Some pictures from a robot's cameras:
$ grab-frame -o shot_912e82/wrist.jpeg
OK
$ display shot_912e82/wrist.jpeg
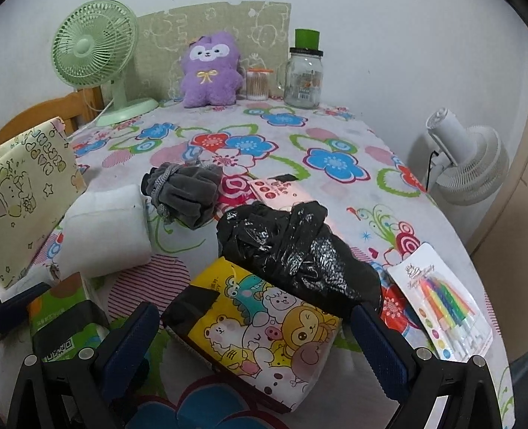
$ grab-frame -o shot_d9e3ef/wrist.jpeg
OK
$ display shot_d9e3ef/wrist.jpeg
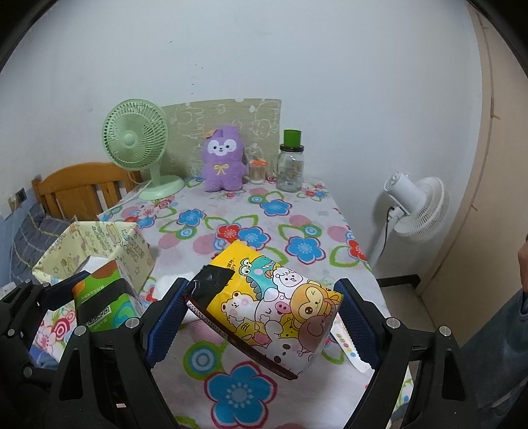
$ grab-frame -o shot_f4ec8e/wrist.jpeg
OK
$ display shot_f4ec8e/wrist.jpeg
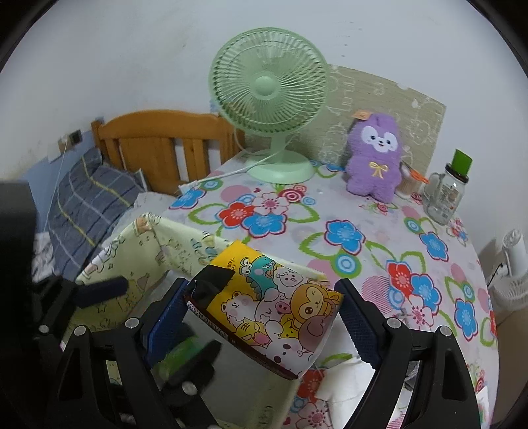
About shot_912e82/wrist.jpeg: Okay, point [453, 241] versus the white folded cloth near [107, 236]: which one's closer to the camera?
white folded cloth near [107, 236]
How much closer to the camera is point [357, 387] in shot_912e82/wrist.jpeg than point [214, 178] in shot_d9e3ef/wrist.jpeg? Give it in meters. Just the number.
0.502
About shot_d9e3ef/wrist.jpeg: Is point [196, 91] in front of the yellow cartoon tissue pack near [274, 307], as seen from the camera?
no
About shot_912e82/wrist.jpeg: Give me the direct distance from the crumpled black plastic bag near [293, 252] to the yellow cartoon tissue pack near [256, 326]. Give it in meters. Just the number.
0.043
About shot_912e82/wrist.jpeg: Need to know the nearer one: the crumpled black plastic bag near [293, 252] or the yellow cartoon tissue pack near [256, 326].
yellow cartoon tissue pack
